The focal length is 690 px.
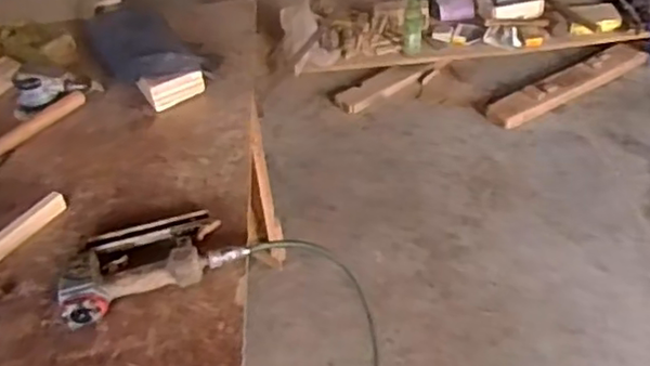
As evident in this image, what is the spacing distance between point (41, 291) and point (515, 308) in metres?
1.20

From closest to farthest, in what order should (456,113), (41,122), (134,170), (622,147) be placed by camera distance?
(134,170), (41,122), (622,147), (456,113)

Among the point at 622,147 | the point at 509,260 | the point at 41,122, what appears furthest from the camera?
the point at 622,147

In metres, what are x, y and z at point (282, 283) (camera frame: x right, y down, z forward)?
(-0.123, 0.288, 1.989)

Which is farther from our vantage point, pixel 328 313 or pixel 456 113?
pixel 456 113

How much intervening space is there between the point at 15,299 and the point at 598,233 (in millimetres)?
1576

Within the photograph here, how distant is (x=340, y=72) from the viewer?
2561 mm

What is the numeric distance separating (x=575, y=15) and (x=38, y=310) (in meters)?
2.10

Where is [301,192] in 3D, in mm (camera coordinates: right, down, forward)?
(-76, 30, 2254)

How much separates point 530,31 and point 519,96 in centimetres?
24.4

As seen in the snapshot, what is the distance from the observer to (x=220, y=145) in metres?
1.25

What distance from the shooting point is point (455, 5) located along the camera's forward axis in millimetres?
2552

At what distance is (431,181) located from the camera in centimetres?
220.9

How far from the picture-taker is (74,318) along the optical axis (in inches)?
37.33

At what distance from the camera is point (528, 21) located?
2490 mm

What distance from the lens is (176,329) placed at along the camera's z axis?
3.096ft

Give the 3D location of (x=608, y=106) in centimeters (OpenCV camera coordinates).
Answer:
(95.2, -25.7, 232.4)

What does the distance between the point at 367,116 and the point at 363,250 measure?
2.174ft

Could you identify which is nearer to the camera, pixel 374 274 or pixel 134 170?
pixel 134 170

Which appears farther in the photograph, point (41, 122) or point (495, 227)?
point (495, 227)

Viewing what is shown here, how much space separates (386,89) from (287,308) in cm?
100.2

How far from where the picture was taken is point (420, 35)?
2447 millimetres

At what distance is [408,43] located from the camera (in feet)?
7.99
